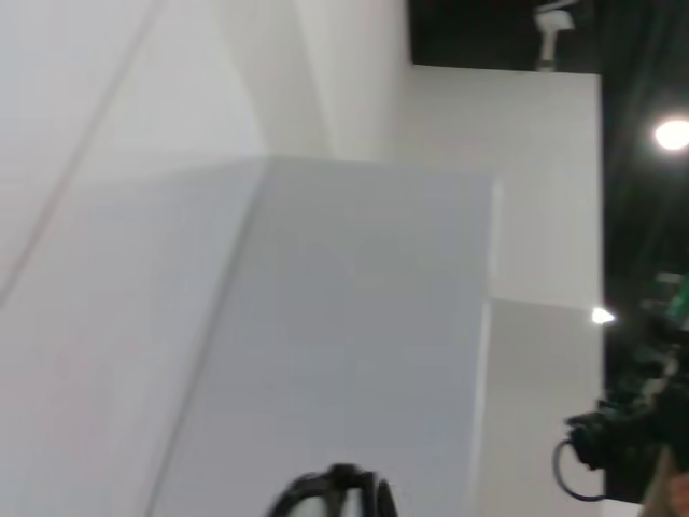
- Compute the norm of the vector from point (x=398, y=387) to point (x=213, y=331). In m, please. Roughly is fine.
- Roughly 0.28 meters
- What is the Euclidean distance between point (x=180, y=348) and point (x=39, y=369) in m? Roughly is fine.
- Roughly 0.27 meters
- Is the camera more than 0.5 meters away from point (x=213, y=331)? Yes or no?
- Yes
